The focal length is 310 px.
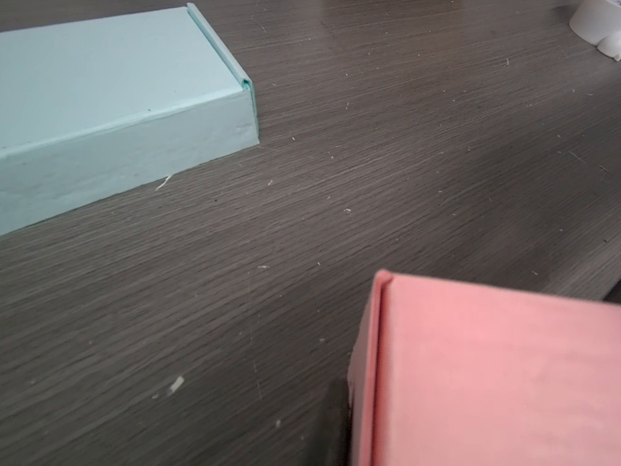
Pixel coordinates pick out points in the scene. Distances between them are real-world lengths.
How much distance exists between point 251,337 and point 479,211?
160 millimetres

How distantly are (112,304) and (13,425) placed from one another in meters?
0.05

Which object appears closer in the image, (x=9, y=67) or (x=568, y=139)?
(x=9, y=67)

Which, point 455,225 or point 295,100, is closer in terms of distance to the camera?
point 455,225

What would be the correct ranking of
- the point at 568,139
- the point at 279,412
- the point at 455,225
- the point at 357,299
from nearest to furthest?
the point at 279,412 → the point at 357,299 → the point at 455,225 → the point at 568,139

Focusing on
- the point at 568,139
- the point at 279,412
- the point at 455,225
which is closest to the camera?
the point at 279,412

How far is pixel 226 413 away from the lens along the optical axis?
0.462 feet

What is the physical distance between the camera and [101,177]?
189 mm

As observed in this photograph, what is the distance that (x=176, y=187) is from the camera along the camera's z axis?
20.4cm

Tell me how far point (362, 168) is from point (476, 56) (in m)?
0.21

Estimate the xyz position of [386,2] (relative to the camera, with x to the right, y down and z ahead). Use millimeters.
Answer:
(93, -260, 353)

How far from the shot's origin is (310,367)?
149 millimetres

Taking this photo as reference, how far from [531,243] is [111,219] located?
0.837ft

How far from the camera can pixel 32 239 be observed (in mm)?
185

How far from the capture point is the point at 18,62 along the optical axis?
7.63 inches

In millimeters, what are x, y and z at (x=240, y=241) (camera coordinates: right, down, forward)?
(-38, 4, 184)

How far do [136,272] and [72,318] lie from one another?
1.19 inches

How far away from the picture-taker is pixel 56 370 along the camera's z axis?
0.15 meters

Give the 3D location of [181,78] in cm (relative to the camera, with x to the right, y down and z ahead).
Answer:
(-7.4, -8.5, 19.3)

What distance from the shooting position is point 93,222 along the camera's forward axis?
191 mm

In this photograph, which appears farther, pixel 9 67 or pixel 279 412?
pixel 9 67

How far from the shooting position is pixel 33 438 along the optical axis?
0.459 ft

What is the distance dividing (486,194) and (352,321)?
0.13m
